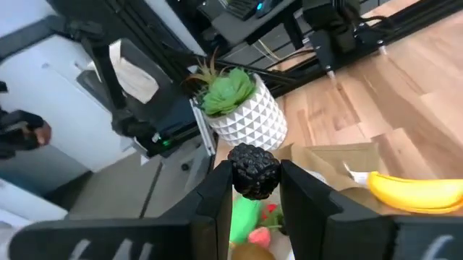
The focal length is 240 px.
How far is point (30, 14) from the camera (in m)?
2.271
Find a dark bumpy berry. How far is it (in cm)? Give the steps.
Position in the image: (255, 162)
Edges: (229, 153), (274, 188)
Size in pixels = √((274 − 229)² + (188 − 153)²) = 57 px
Real size ≈ 2.6 cm
Depth = focal length × real size / size in pixels = 240 × 2.6 / 57 = 10.9 cm
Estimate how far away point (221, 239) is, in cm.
7.1
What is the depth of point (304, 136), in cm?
44.2
